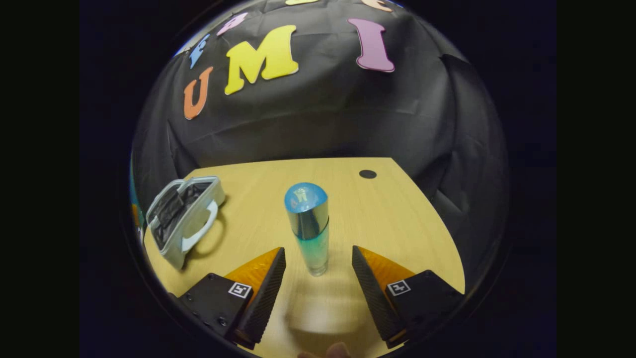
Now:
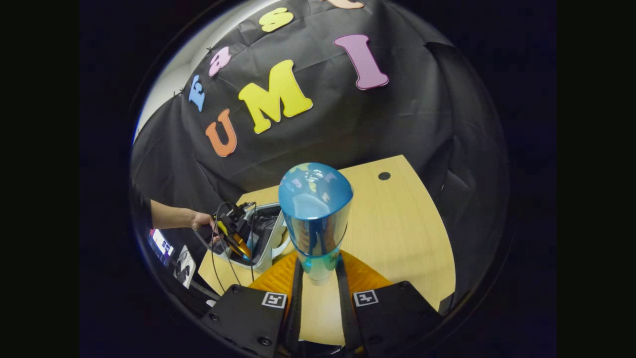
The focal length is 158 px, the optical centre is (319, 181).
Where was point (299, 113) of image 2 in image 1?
[279, 76]
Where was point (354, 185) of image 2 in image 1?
[319, 175]
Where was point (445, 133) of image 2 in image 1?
[443, 143]
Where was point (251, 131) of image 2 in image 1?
[222, 91]
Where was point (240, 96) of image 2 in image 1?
[228, 53]
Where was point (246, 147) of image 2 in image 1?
[211, 111]
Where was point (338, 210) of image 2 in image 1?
moved
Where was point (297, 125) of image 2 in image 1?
[272, 89]
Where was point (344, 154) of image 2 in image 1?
[317, 138]
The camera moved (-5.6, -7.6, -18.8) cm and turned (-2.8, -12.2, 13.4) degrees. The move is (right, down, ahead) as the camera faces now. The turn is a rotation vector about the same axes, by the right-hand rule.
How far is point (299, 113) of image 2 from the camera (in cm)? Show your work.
Match in image 1: (279, 76)
Lens distortion: too large to triangulate
Depth by eye ~ 64.7 cm
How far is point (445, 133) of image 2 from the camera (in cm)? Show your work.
Match in image 1: (443, 143)
Lens distortion: too large to triangulate
Depth by eye ~ 58.9 cm
